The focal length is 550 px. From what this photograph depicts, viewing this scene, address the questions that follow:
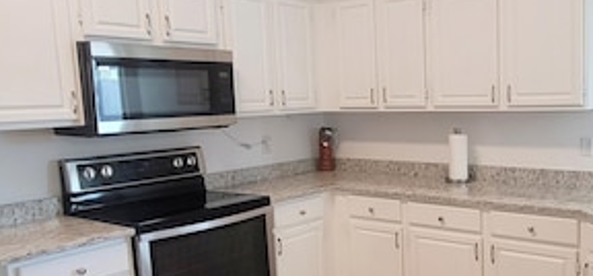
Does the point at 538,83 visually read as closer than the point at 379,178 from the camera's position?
Yes

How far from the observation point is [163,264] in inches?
109

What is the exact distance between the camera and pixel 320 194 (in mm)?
3557

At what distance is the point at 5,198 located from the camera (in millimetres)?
2981

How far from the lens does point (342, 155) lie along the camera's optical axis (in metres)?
4.28

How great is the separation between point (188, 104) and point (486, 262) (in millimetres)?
1833

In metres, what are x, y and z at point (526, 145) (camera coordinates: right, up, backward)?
(1.44, -0.04, -3.21)

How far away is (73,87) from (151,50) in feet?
1.27

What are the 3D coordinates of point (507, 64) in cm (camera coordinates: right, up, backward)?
(119, 42, -294)

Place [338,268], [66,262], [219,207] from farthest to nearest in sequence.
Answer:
[338,268] → [219,207] → [66,262]

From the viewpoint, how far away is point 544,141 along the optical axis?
10.2ft

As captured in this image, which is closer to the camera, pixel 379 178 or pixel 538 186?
pixel 538 186

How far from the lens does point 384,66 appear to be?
3569mm

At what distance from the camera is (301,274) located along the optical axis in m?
3.43

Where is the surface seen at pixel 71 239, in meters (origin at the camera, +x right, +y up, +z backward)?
(-0.88, -0.43, -2.55)

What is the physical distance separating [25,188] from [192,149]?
851mm

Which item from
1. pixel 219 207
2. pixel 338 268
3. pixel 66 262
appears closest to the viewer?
pixel 66 262

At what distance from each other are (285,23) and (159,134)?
104 centimetres

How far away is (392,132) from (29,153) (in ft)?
6.94

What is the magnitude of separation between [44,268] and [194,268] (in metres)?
0.65

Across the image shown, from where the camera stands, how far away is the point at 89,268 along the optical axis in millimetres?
2576

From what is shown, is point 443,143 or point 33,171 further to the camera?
point 443,143

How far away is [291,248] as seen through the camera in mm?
3383
